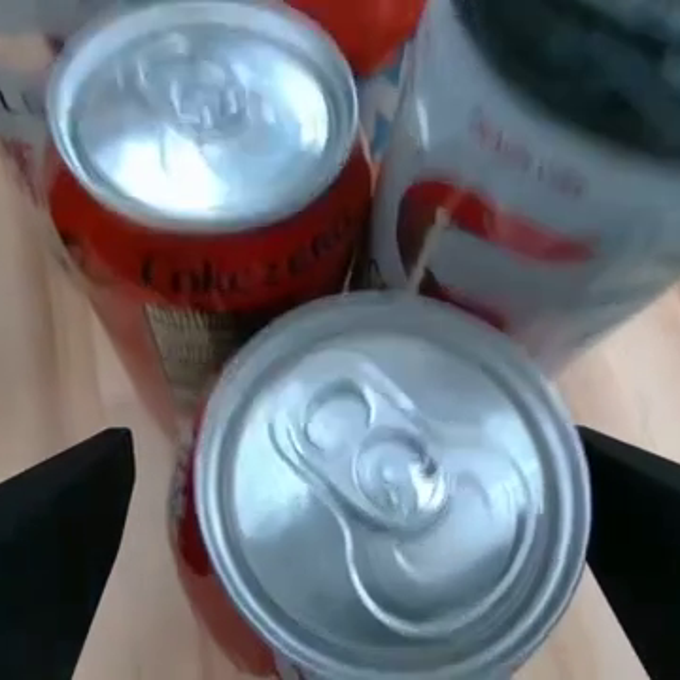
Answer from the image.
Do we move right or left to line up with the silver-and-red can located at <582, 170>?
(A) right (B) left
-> A
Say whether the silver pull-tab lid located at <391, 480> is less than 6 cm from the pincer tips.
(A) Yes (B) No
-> A
